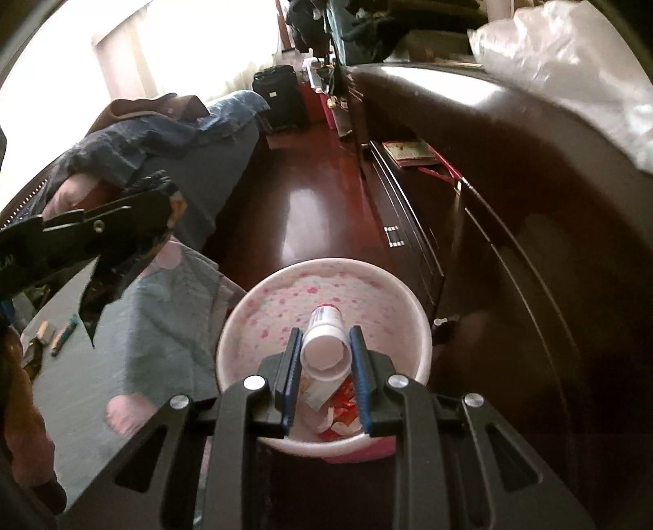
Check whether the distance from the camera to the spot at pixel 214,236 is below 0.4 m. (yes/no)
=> no
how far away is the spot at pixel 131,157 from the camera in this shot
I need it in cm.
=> about 45.7 cm
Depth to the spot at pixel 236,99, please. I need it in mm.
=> about 1241 mm
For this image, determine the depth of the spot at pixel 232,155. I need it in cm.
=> about 120.1 cm
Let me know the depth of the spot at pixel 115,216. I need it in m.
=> about 0.072 m
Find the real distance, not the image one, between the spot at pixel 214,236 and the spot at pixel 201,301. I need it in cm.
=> about 71.2 cm
